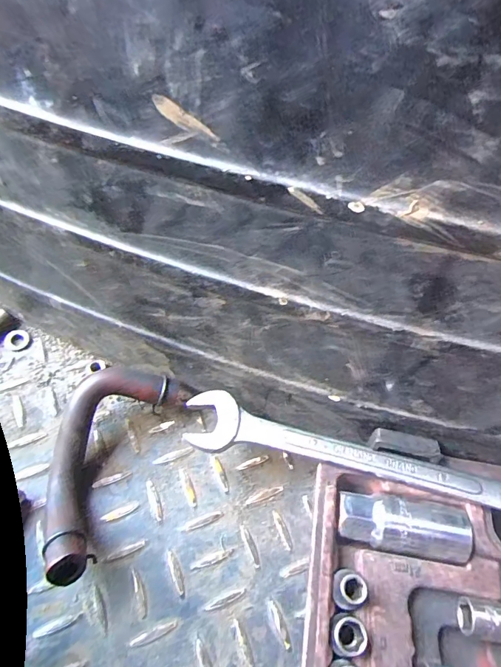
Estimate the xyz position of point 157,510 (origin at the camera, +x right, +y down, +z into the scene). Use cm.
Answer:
(-5.3, 10.0, 24.2)

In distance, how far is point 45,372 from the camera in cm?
28.5

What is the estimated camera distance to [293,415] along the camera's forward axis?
25.5 centimetres

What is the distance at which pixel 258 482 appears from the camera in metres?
0.25

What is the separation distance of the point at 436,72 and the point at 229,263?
9.5 centimetres

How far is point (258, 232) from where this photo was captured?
6.25 inches

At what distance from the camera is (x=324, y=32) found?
10.9cm

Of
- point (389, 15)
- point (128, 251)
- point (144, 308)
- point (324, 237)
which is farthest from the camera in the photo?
point (144, 308)

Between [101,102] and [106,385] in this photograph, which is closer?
[101,102]

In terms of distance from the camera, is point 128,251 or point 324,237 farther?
point 128,251

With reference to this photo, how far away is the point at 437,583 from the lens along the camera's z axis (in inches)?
8.28

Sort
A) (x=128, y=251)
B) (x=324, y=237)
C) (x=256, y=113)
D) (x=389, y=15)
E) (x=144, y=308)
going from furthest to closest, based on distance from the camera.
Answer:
(x=144, y=308), (x=128, y=251), (x=324, y=237), (x=256, y=113), (x=389, y=15)

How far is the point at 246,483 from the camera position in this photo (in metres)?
0.25

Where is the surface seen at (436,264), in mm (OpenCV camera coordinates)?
(64, -24, 148)

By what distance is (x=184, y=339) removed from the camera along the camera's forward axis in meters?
0.23

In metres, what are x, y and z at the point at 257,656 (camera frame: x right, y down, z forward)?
(0.003, 0.157, 0.210)

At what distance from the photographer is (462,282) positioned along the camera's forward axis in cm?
15.0

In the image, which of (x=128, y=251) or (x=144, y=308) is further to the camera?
(x=144, y=308)

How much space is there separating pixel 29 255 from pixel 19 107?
0.09 m

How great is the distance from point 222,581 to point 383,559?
0.274ft

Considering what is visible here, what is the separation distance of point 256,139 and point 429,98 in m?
0.05

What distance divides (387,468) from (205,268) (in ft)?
0.47

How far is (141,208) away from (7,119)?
5.8 centimetres
